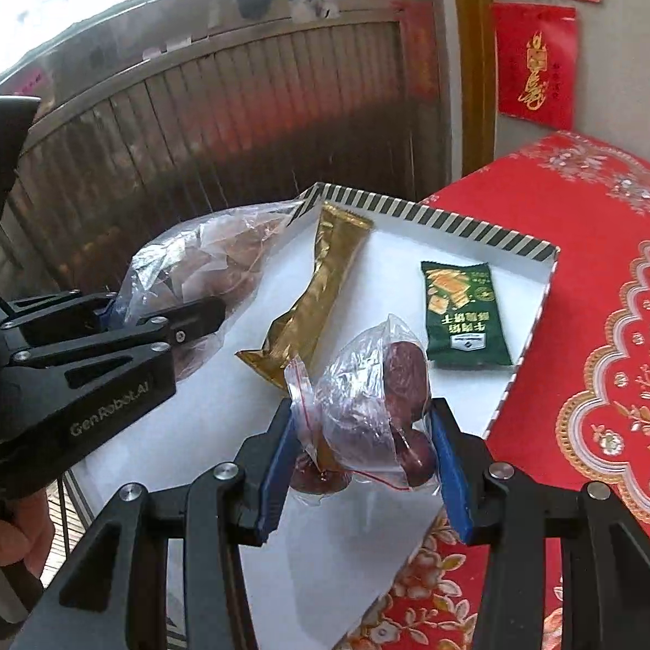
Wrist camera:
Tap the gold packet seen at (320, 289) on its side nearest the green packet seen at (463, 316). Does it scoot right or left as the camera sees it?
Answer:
Left
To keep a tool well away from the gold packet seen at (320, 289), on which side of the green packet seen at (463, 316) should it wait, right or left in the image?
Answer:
Right
